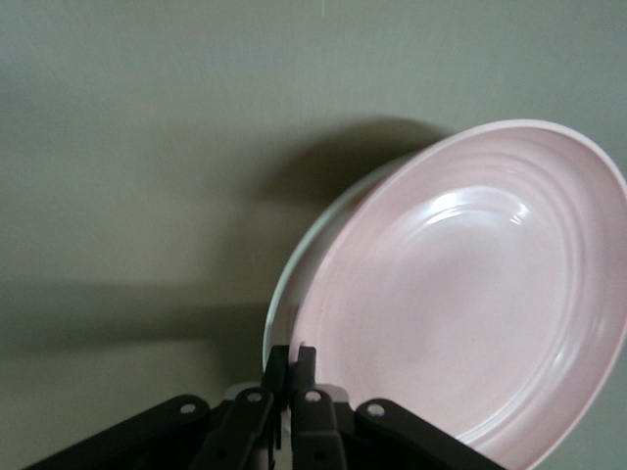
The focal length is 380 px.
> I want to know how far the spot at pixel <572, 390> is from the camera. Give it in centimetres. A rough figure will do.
21
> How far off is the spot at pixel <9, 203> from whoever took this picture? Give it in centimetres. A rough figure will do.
15
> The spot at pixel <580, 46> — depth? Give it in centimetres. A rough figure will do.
21
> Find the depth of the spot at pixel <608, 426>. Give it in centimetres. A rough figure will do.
32
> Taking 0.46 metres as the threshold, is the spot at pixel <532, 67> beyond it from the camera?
Nope.
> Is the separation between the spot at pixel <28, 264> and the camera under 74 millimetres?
Nope.
